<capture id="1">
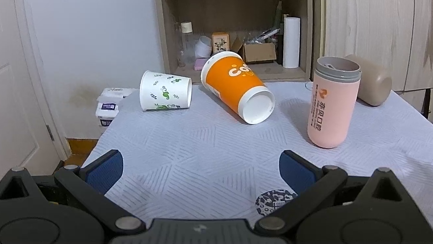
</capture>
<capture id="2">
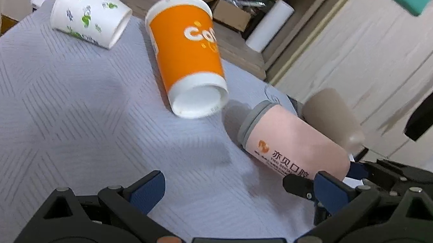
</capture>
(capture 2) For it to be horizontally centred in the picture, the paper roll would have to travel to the left.
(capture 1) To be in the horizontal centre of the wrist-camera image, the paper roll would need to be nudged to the left.
